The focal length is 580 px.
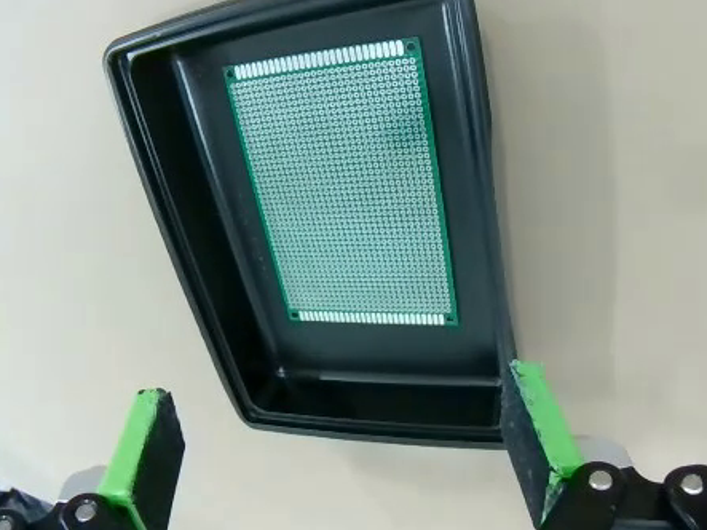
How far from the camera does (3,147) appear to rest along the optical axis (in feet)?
0.94

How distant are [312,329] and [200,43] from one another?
13.8cm

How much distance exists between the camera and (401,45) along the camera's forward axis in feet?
0.63

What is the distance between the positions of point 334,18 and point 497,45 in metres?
0.06

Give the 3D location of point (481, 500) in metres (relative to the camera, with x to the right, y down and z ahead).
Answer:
(0.070, 0.132, 0.300)

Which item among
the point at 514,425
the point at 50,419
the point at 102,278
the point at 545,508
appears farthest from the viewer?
the point at 50,419

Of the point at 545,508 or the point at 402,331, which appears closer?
the point at 545,508

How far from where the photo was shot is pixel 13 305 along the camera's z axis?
0.36 meters

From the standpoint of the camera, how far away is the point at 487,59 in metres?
0.19

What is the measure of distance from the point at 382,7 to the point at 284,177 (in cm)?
8.1

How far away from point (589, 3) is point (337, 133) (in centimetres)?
10.4

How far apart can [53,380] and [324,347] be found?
0.806 feet

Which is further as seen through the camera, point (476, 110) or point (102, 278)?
point (102, 278)

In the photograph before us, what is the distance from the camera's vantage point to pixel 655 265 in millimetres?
202

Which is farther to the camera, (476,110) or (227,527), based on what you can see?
(227,527)

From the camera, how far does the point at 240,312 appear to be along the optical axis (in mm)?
266

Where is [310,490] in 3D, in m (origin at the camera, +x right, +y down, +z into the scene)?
(-0.027, 0.142, 0.345)

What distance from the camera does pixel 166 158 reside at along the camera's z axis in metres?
0.22

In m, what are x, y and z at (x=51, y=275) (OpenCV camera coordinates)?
(-0.186, 0.008, 0.325)

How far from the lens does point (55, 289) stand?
331 millimetres

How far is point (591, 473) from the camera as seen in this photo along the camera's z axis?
9.4 cm

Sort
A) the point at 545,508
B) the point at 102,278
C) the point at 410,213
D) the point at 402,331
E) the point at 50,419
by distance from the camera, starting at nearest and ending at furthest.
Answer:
1. the point at 545,508
2. the point at 410,213
3. the point at 402,331
4. the point at 102,278
5. the point at 50,419

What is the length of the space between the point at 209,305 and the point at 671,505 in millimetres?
205
